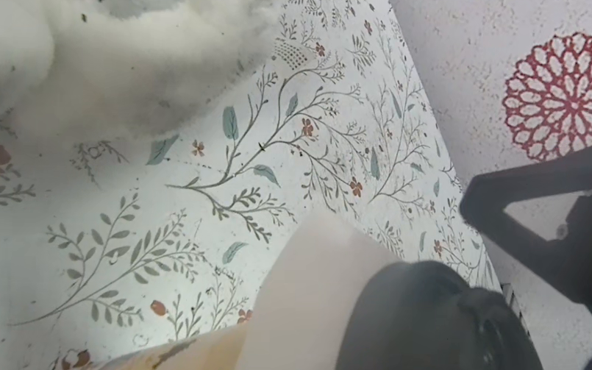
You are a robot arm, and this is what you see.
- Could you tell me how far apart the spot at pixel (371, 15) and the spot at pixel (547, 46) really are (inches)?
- approximately 10.3 in
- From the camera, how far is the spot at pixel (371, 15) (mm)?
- approximately 503 mm
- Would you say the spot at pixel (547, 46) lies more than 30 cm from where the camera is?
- yes
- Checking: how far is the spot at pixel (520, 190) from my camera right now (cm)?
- approximately 16.9 cm
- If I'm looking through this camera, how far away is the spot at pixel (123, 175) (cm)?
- approximately 25.8 cm
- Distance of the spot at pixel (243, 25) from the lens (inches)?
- approximately 7.3 in
